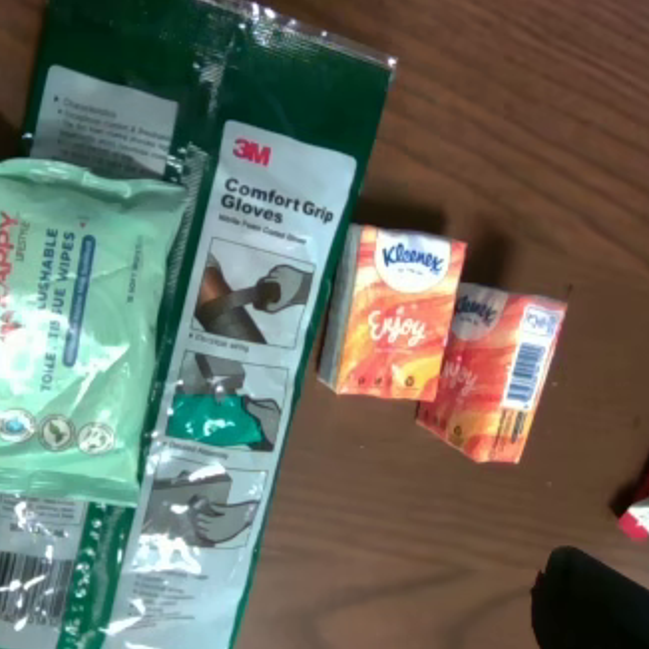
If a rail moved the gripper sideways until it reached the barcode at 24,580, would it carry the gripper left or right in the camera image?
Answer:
left
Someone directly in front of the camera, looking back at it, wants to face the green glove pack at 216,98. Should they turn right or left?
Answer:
right
